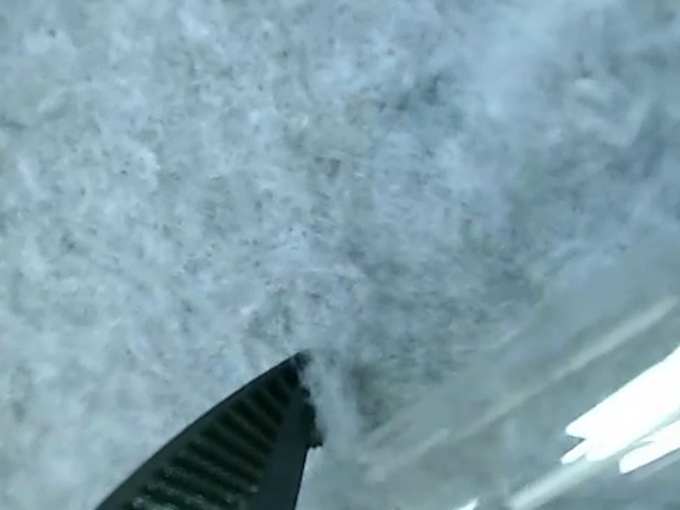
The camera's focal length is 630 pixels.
- Please report the distance between the lens and the point at <393, 337>. Roughly is fine. Use a full sentence.
- The camera is separated from the point at <393, 337> by 0.12 metres.
- What's farther from the viewpoint: the point at <461, 34> or the point at <199, 397>? Use a full sentence.
- Of the point at <461, 34> and the point at <199, 397>, the more remote from the camera is the point at <199, 397>.
- At what distance from the camera does the point at <42, 286> appear? Roughly is fine. Use a full sentence.
- The distance from the camera to the point at <42, 286> is 0.14 metres.
- What distance is the point at <637, 495> from the camera at? Roughly is fine. Use a full sentence.
- Measured from the camera, the point at <637, 495> is 0.12 metres away.
- Depth estimate for the point at <296, 202>, please. Roughly is fine. Use a full sentence.
- The point at <296, 202> sits 0.12 metres from the camera.
